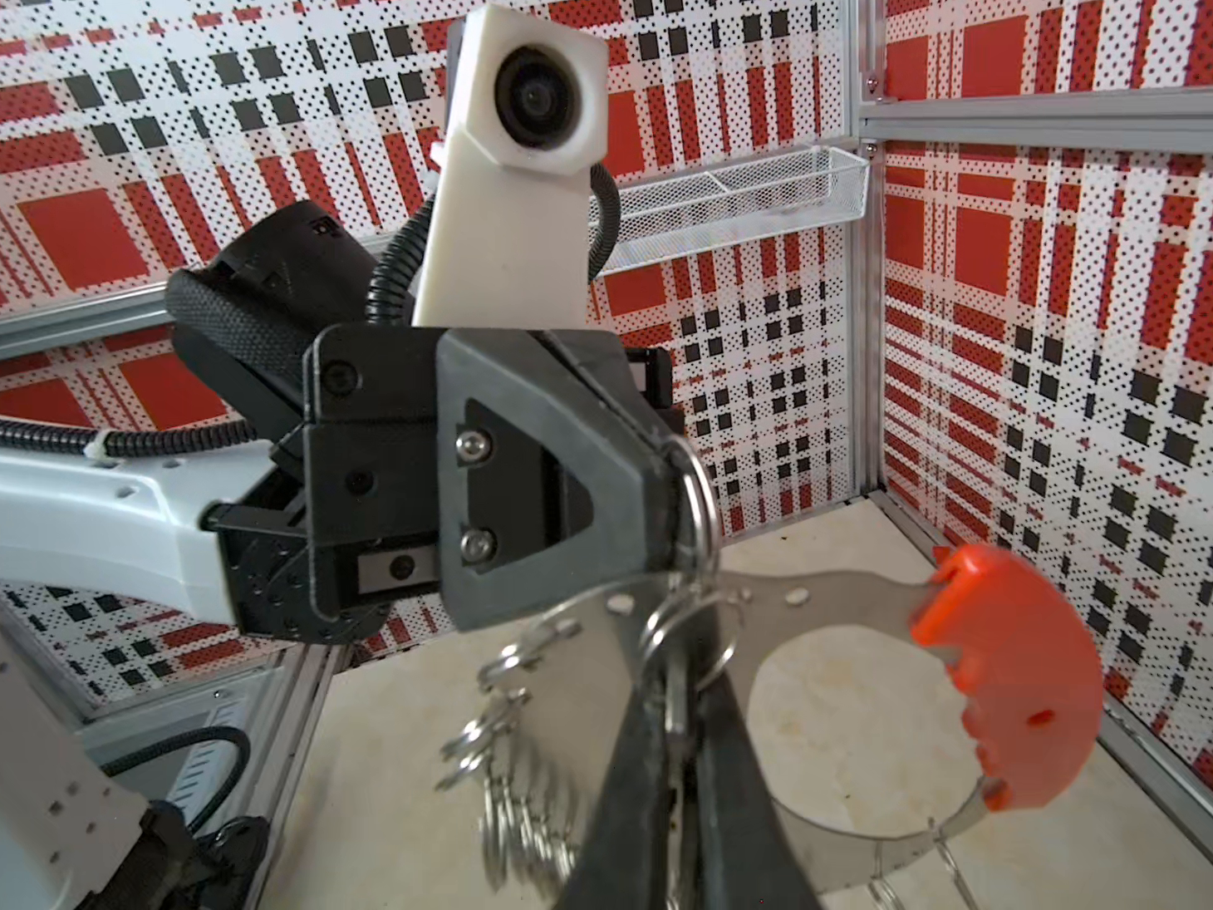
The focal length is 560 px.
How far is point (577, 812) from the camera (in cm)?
11.2
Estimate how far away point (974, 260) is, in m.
0.550
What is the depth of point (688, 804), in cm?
7.0
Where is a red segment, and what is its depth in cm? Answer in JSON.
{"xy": [75, 222], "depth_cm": 49.2}
